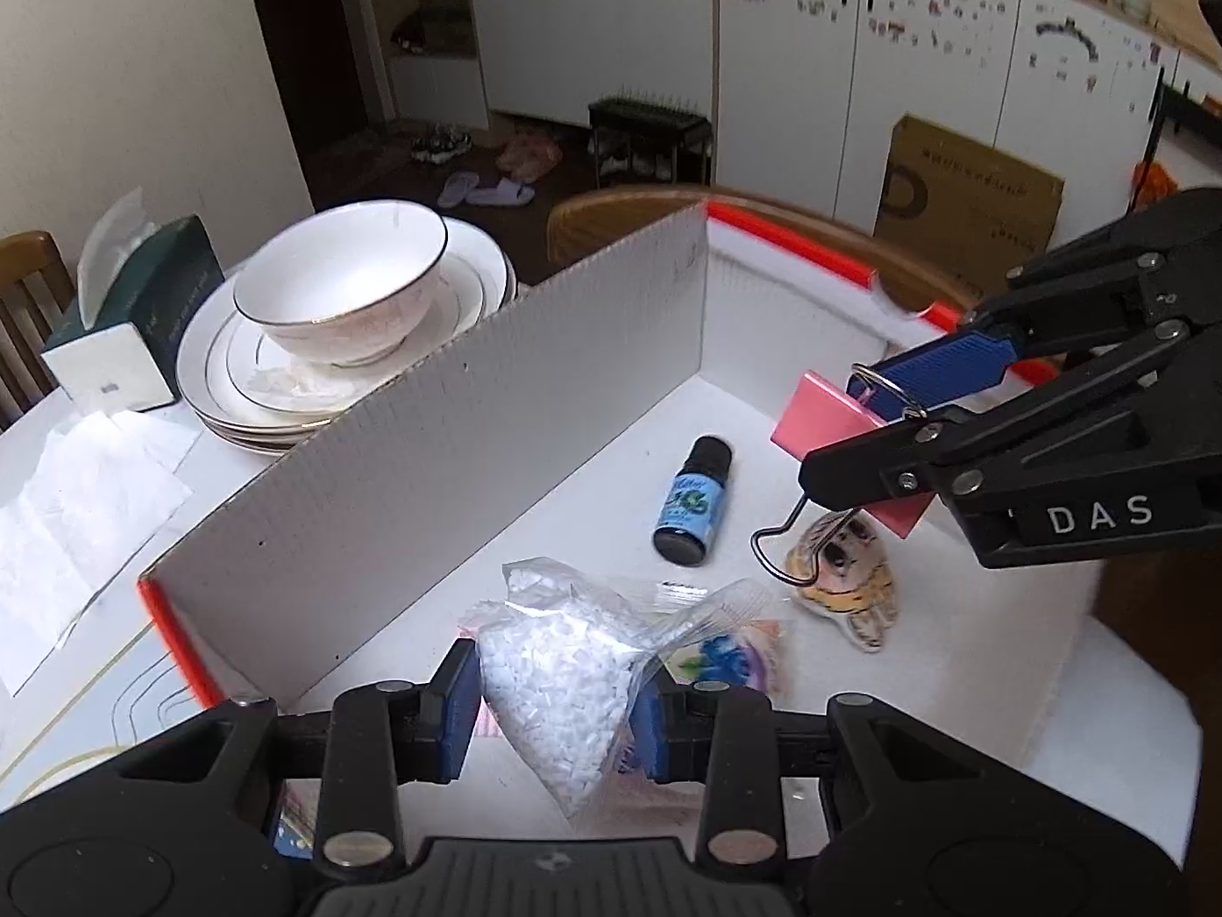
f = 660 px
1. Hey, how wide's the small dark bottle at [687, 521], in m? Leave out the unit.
0.022
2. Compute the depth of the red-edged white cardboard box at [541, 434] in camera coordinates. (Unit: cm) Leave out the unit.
28.5
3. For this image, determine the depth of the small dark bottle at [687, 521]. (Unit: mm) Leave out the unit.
266
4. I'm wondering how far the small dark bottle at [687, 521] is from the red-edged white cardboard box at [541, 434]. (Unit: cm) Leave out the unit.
7.3
